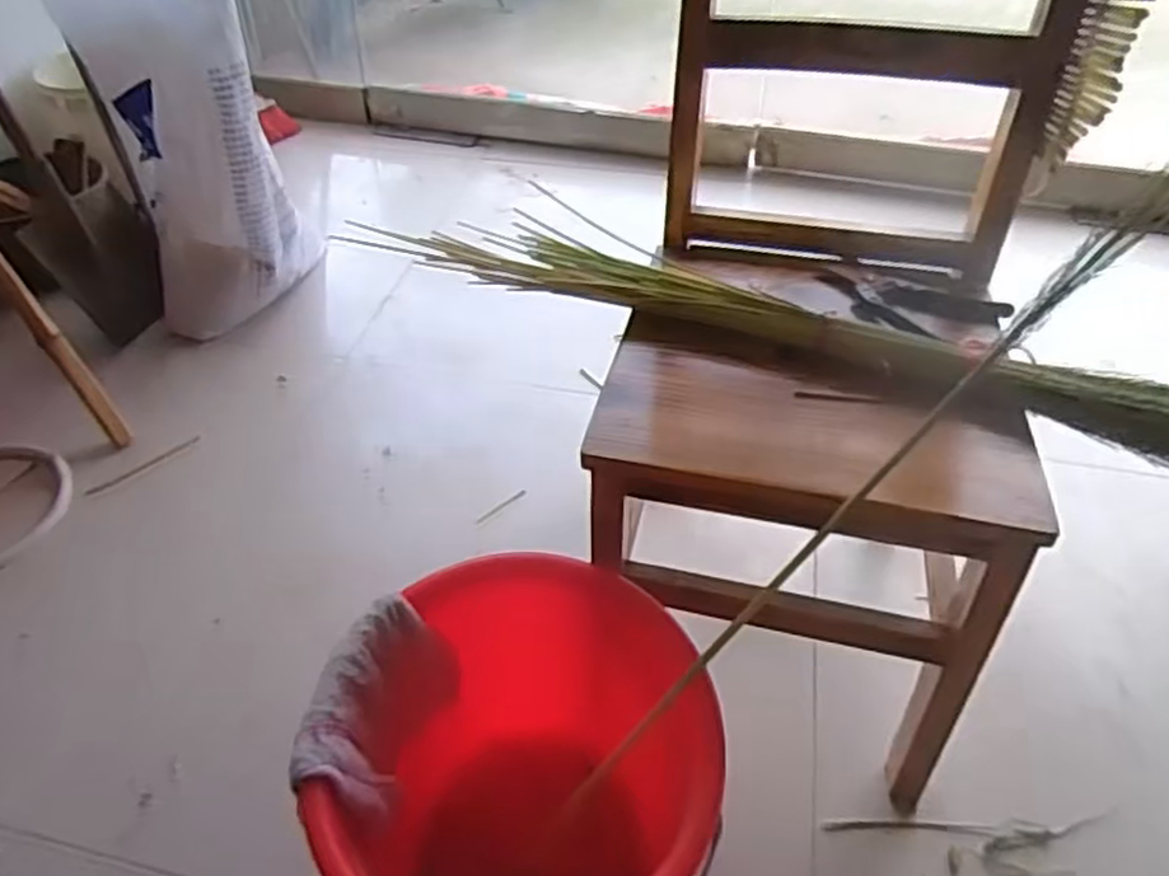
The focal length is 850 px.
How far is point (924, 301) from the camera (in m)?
0.874
